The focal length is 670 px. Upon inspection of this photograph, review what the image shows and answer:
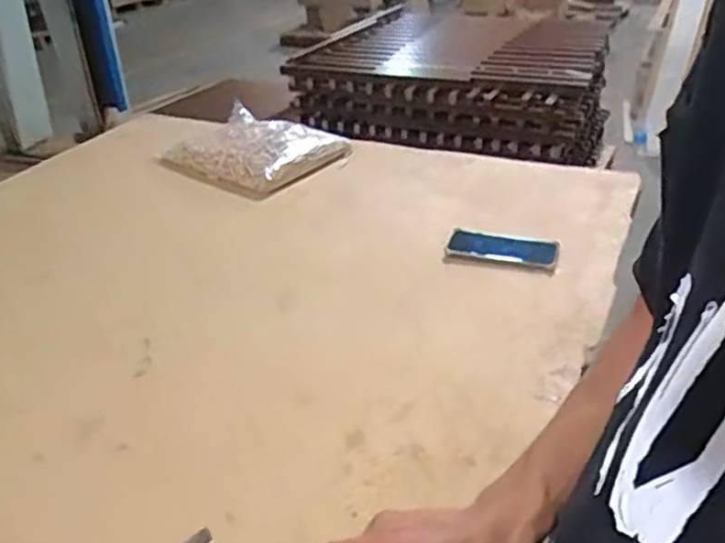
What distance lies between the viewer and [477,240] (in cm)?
107.9

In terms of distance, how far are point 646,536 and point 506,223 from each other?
0.90 meters

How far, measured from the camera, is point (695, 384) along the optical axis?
24.9 centimetres

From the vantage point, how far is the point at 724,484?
9.05 inches

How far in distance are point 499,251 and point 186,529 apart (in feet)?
2.11

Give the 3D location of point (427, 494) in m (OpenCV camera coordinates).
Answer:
(0.063, 0.220, 0.648)

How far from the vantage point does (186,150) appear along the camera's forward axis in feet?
4.88

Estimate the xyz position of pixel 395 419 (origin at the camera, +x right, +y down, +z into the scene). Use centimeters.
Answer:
(3.6, 16.6, 73.9)

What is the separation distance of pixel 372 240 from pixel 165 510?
1.784 feet

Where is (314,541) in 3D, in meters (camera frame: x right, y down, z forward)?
(-0.044, 0.250, 0.600)

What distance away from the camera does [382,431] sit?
2.375 feet

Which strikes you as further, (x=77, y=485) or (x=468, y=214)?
(x=468, y=214)

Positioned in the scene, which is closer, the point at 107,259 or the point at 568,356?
the point at 568,356

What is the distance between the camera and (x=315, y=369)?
0.84 metres

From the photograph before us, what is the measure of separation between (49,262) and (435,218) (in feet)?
2.18

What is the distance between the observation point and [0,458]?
68.8 centimetres

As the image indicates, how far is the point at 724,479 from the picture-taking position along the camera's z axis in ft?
0.76

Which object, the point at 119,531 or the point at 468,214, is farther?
the point at 468,214

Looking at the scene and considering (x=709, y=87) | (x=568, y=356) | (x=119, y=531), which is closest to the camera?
(x=709, y=87)

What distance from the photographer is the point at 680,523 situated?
25.3cm

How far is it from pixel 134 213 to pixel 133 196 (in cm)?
7.8

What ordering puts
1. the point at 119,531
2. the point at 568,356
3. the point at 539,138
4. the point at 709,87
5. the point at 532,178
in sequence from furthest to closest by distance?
the point at 539,138 > the point at 532,178 > the point at 568,356 > the point at 119,531 > the point at 709,87

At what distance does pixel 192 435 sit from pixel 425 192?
0.66 metres
